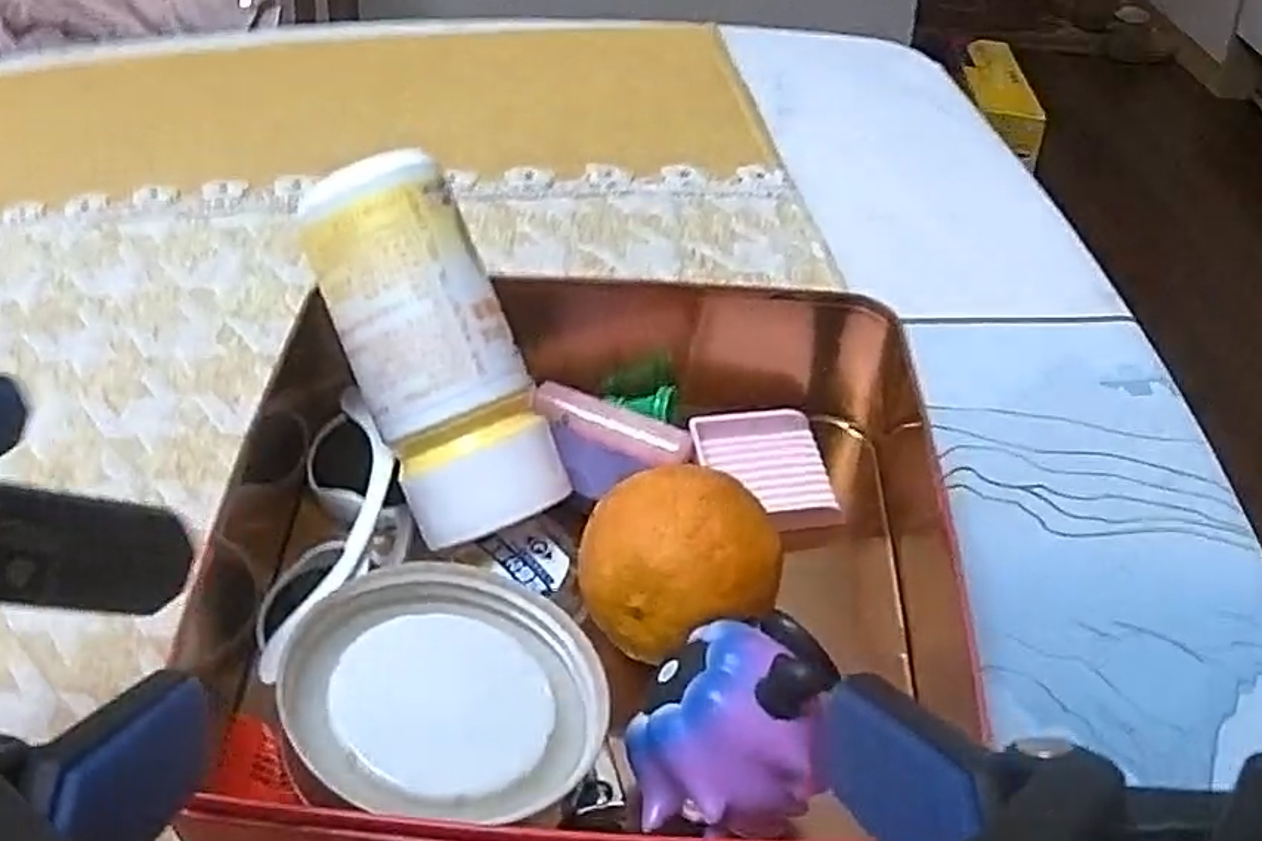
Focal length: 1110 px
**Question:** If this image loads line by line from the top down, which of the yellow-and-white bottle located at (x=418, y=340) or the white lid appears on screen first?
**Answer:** the yellow-and-white bottle

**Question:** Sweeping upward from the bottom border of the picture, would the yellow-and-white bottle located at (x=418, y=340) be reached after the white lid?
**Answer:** yes

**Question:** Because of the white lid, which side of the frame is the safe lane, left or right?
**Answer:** right

